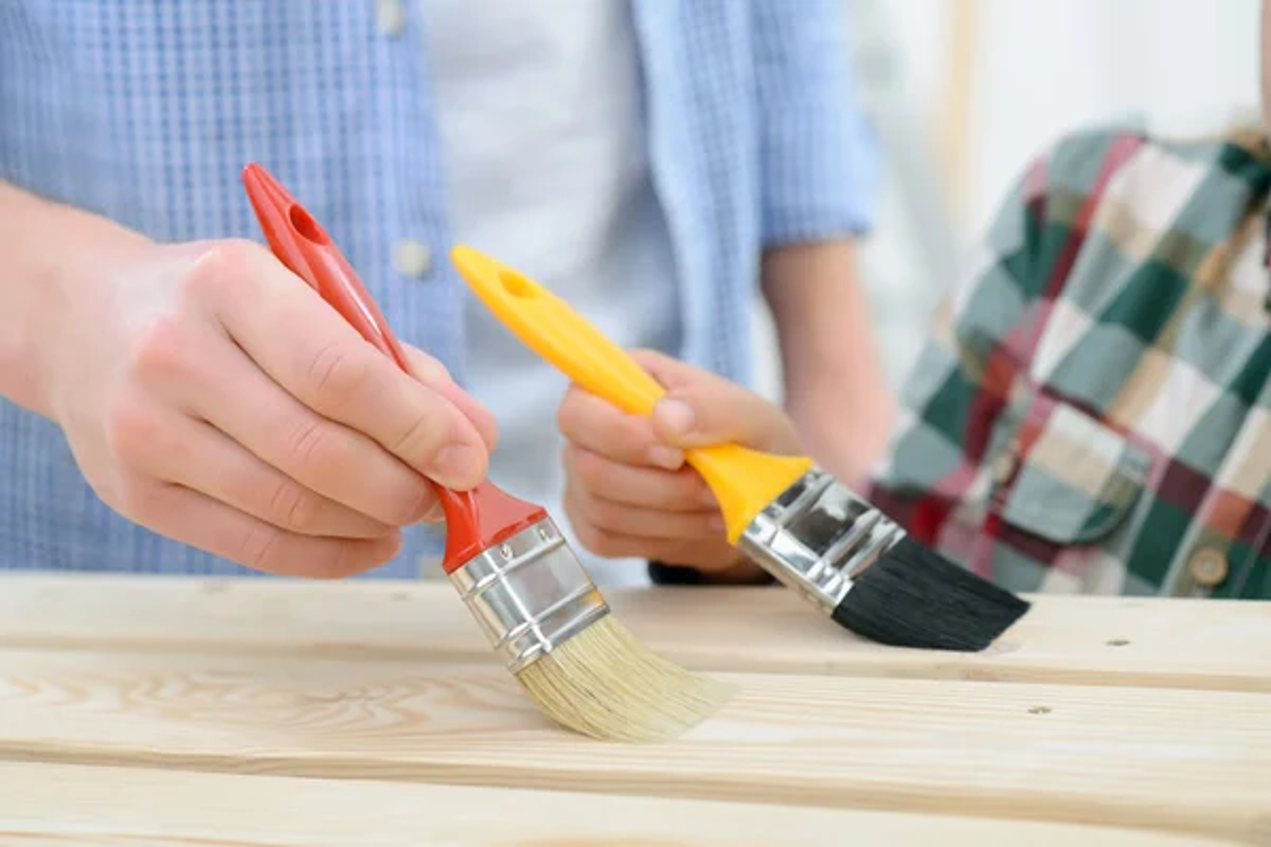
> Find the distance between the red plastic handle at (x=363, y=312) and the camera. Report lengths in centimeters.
Approximately 69.7cm
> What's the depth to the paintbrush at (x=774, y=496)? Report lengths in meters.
Approximately 0.753m
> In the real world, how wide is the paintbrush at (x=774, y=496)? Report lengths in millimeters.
Approximately 34mm
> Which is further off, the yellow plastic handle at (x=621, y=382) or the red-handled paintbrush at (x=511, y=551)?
The yellow plastic handle
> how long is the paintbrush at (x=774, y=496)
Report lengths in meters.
Approximately 0.204m
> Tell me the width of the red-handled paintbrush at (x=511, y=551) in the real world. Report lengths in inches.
Approximately 1.3in
